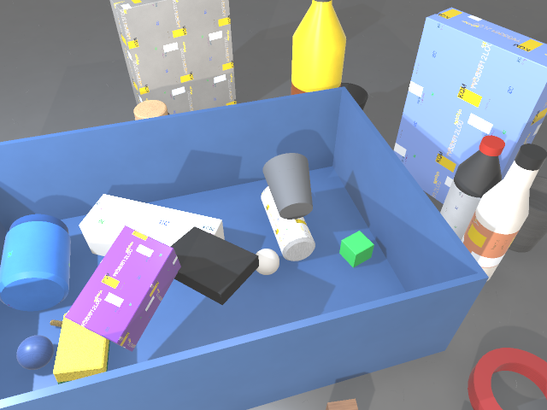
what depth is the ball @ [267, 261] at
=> About 65 cm from the camera.
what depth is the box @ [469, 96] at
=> About 65 cm from the camera.
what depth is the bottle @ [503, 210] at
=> About 57 cm from the camera.
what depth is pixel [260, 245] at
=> About 72 cm from the camera.
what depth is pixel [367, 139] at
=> About 68 cm from the camera.
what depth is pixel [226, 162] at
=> About 77 cm from the camera.
